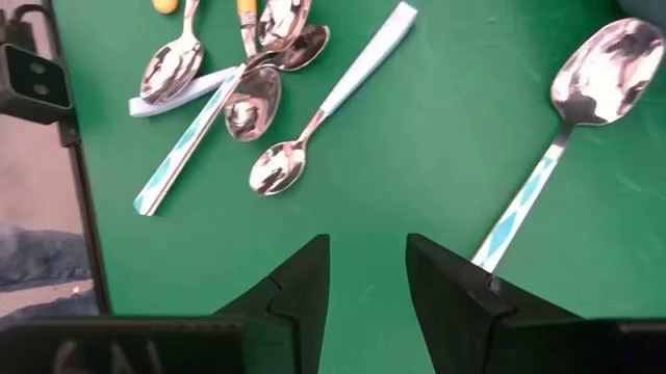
What's the offset between my fingertips and the spoon seen at (605, 77), per axis of my own frame (cm)? Round it.
Right: 14 centimeters, up: 5 centimeters, forward: 9 centimeters.
